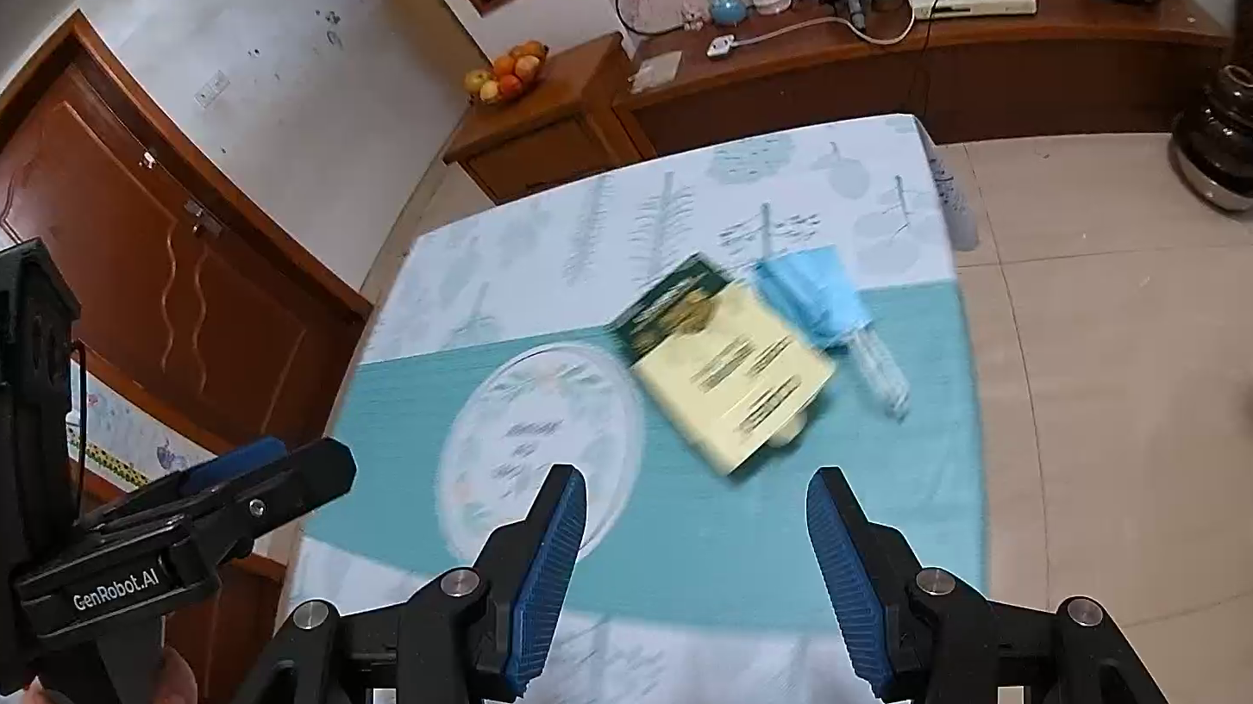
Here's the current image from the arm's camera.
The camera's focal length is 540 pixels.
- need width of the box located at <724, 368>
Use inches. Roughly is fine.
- 4 inches.
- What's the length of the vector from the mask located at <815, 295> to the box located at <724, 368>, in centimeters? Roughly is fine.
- 9 centimeters.
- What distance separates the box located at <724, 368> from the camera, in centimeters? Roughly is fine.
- 36 centimeters.
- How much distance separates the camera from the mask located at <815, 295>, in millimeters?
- 374 millimeters.
